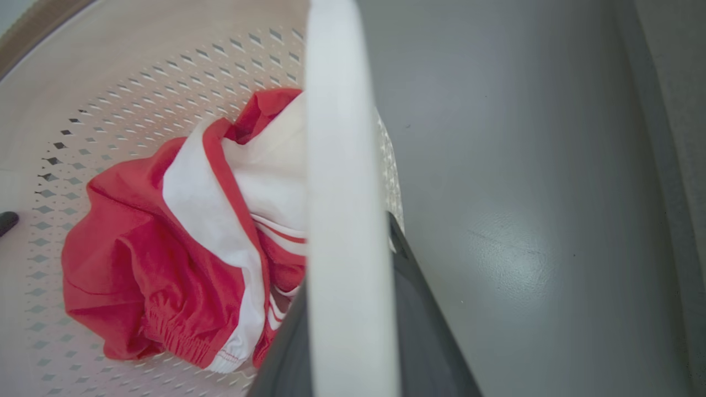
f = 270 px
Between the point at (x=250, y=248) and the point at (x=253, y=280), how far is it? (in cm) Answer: Looks like 2.0 centimeters.
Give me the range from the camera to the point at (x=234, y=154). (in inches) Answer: Looks like 6.7 inches.
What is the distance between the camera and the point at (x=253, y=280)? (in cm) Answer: It's 16.8 centimeters away.
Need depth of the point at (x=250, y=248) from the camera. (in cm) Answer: It's 16.7 centimeters away.
